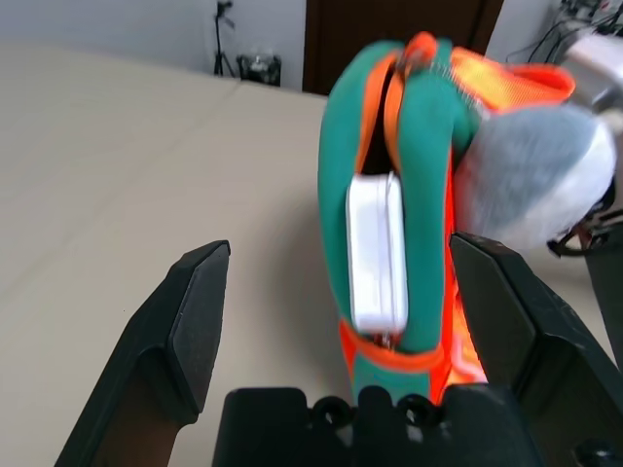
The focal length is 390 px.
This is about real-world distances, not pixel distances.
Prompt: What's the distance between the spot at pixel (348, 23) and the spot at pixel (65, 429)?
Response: 1984 millimeters.

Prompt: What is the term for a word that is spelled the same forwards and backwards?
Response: Such a word is called a palindrome.

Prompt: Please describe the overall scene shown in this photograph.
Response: A black gripper is positioned over a pale tabletop, facing a green and orange fabric item that resembles a small bag or backpack. A white, rounded object sits in the item's opening, and a grey and white fuzzy object hangs beside it. In the background, there are light-coloured walls, a dark brown door and some equipment with cables.

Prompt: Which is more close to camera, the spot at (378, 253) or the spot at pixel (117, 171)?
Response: The spot at (378, 253).

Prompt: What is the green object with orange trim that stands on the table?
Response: It appears to be a small fabric bag or backpack.

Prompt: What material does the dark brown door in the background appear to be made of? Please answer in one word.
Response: Wood

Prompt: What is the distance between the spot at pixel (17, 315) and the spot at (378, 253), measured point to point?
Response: 327 millimeters.

